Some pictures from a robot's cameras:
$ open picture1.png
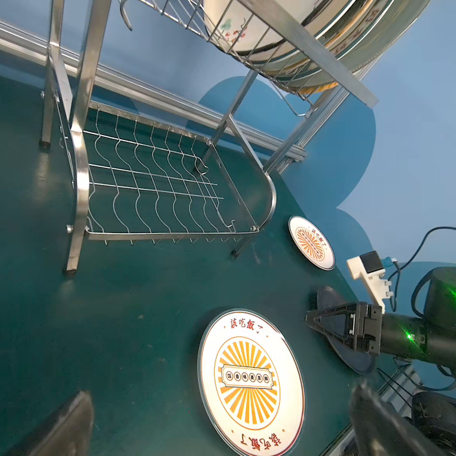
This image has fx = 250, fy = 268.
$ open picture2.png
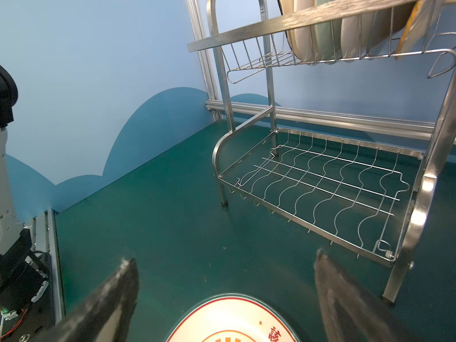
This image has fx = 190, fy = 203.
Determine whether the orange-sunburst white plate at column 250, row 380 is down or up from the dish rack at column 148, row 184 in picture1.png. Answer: Down
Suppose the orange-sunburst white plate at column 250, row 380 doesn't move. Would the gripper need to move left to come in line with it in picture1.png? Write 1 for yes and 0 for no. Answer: 0
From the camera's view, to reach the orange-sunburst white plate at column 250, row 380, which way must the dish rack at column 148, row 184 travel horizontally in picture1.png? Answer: Right
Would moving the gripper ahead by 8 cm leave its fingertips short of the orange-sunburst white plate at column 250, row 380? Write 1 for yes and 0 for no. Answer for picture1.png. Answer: 1
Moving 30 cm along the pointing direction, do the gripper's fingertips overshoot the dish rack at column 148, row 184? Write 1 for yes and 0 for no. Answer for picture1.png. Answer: 0
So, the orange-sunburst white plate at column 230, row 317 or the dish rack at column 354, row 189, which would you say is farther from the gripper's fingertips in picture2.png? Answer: The dish rack
